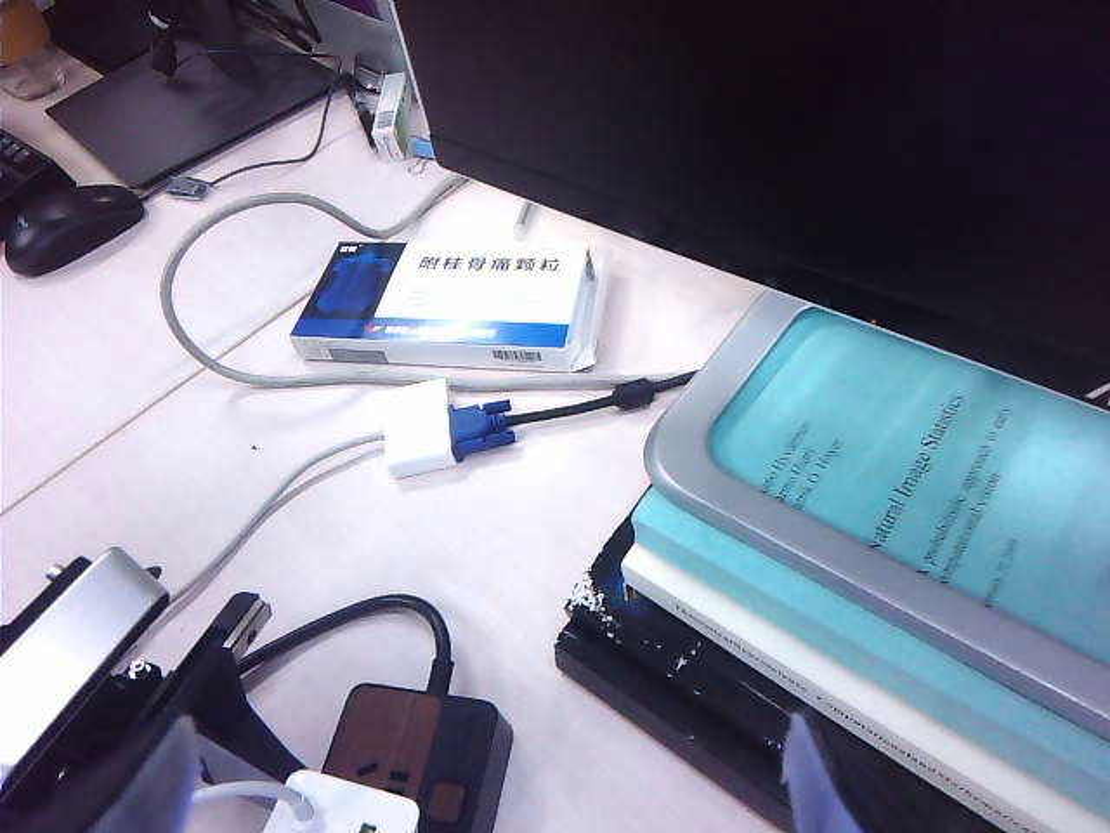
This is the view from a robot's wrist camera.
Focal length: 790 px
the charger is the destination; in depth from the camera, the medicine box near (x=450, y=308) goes closer
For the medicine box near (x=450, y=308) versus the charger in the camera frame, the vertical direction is up.
